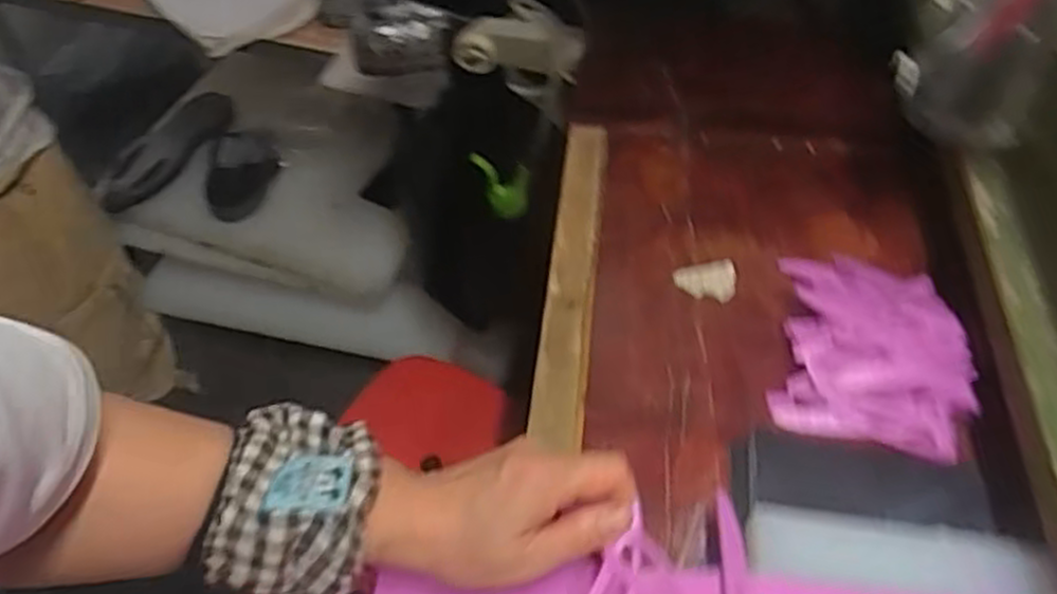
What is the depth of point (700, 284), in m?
0.570
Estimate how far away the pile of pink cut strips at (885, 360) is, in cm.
51.8
